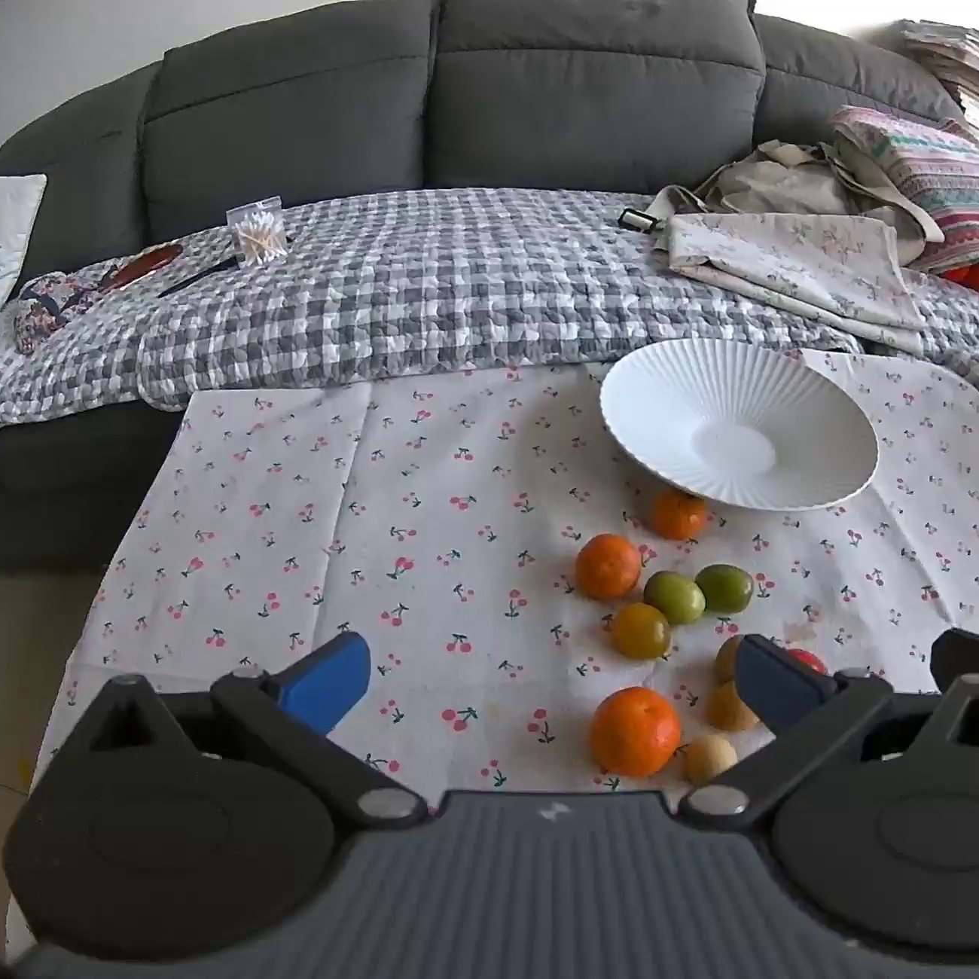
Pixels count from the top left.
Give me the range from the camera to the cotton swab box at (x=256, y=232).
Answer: 55.1 centimeters
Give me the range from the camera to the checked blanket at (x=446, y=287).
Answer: 49.4 centimeters
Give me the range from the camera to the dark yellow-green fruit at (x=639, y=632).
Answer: 28.6 centimeters
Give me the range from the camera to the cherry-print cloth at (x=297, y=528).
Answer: 35.9 centimeters
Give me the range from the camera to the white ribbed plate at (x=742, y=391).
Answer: 45.0 centimeters
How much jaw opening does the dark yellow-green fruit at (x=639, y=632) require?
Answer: 3.2 centimeters
